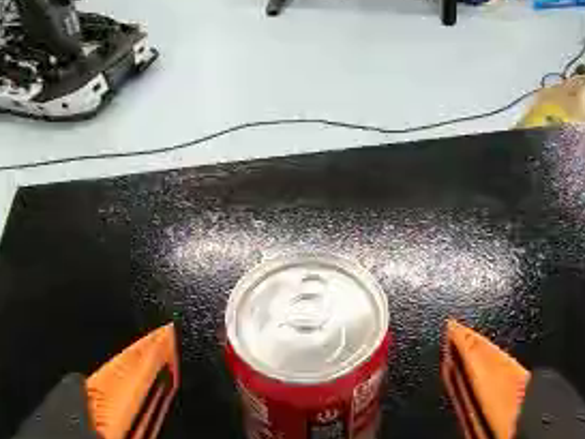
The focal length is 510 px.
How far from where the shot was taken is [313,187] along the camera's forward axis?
38.4 centimetres

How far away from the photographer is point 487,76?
7.000 feet

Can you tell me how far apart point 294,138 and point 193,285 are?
5.112 ft

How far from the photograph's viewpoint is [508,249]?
0.33 meters

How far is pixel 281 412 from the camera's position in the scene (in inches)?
6.31

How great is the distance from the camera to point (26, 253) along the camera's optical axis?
346mm

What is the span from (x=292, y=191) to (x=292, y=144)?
1.45 meters

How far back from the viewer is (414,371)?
0.871 ft

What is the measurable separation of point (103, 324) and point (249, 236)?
0.350ft

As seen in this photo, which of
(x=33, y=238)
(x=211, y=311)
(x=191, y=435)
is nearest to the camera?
(x=191, y=435)

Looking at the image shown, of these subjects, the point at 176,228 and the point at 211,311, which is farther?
the point at 176,228

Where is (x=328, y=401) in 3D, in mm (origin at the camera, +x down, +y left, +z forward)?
(56, -11, 154)

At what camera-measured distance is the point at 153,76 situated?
2189 mm

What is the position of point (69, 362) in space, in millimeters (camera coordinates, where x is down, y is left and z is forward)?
(79, 122, 281)

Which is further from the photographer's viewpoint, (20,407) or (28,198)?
(28,198)

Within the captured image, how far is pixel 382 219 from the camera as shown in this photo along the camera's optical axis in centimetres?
35.5

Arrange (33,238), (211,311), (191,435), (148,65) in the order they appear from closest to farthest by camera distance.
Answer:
(191,435), (211,311), (33,238), (148,65)

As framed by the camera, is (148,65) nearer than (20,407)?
No

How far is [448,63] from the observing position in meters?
2.22

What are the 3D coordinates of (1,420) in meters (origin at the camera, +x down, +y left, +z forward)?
(0.102, 0.147, 0.257)

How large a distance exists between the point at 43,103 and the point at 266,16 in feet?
4.00

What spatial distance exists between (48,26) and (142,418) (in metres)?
2.09

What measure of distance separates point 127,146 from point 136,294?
1591 millimetres
